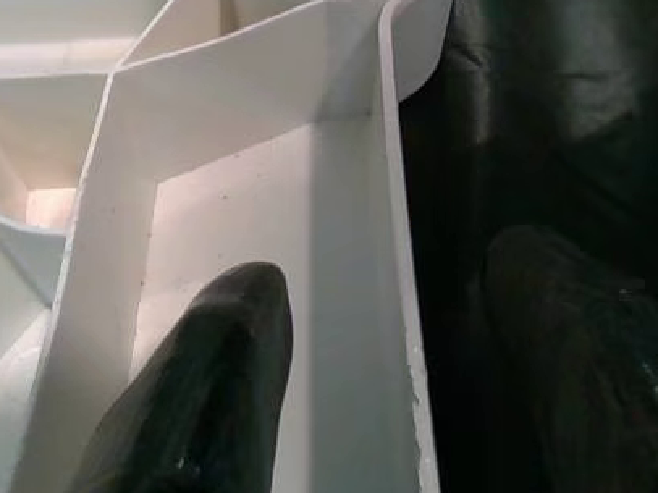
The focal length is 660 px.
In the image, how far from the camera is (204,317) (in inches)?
3.21

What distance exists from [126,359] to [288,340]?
0.061 meters

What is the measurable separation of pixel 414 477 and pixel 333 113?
0.107 m

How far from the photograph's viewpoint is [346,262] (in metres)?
0.146

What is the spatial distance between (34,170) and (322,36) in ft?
0.288

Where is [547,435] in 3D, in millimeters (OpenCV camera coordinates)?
(25, 22, 77)

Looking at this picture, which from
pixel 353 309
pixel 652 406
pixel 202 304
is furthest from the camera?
pixel 353 309

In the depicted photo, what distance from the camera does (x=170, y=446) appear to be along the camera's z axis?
0.061 metres

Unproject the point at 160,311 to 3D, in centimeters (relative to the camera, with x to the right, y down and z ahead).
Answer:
(-3.7, 1.4, 14.7)

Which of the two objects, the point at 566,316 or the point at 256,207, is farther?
the point at 256,207

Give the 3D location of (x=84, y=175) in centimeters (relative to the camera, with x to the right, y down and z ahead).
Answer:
(-5.2, -1.5, 13.6)

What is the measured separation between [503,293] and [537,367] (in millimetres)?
18

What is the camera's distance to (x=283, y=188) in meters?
0.164

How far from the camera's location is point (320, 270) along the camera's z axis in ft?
0.483

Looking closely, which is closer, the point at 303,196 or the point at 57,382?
the point at 57,382

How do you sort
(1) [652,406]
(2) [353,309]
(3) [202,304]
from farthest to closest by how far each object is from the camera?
(2) [353,309] > (3) [202,304] > (1) [652,406]

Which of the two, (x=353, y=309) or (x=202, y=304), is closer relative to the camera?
(x=202, y=304)

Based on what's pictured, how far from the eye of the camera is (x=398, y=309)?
102mm

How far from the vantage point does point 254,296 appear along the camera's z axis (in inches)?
3.40

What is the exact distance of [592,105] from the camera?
17.3 cm

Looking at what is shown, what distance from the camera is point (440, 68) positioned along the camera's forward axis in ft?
0.598

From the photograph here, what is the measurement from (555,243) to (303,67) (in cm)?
8.6

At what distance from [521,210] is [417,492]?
9.7 cm
